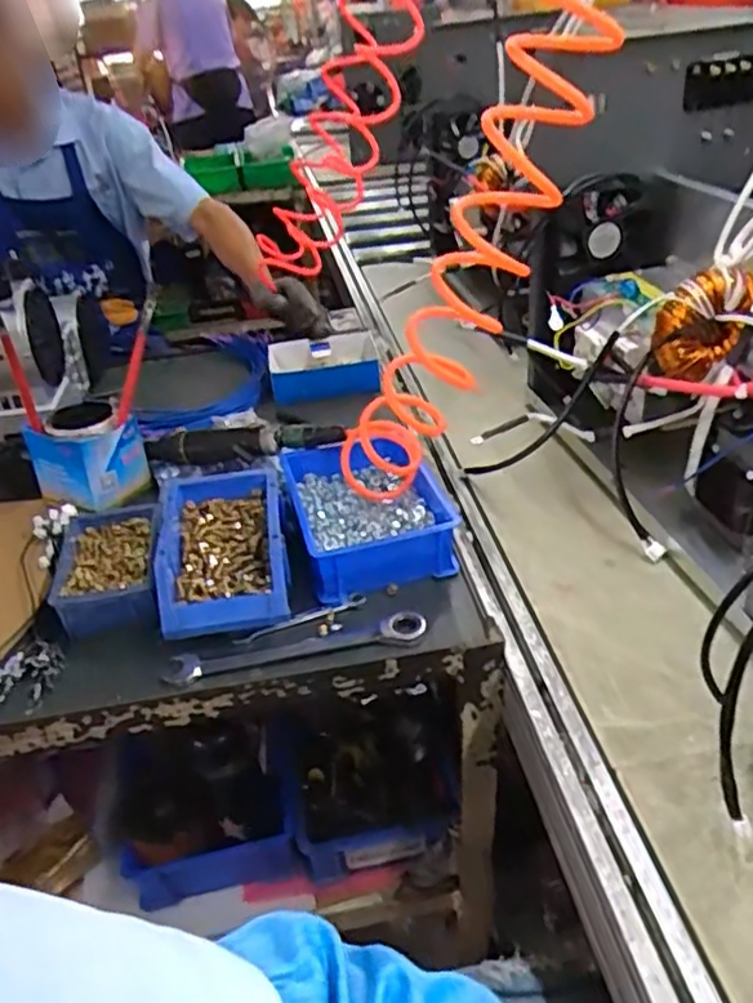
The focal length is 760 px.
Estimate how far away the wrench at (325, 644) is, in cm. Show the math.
Edges: (166, 670), (426, 621)
Real size across the view ≈ 23.8 cm
Apparent size = √((426 - 166)² + (670 - 621)²) = 265 px
Depth = focal length · real size / apparent size = 760 · 23.8 / 265 = 68.3 cm
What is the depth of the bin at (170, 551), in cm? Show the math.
Edges: (221, 474), (221, 633)
Real size across the view ≈ 15.7 cm
Apparent size = 633 - 474 = 159 px
Depth = focal length · real size / apparent size = 760 · 15.7 / 159 = 75.0 cm
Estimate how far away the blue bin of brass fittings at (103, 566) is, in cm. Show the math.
Edges: (103, 514), (103, 632)
Real size across the view ≈ 11.9 cm
Apparent size = 632 - 514 = 118 px
Depth = focal length · real size / apparent size = 760 · 11.9 / 118 = 76.6 cm
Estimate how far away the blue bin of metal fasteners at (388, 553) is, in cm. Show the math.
Edges: (296, 521), (459, 521)
Real size across the view ≈ 17.2 cm
Apparent size = 459 - 296 = 163 px
Depth = focal length · real size / apparent size = 760 · 17.2 / 163 = 80.2 cm
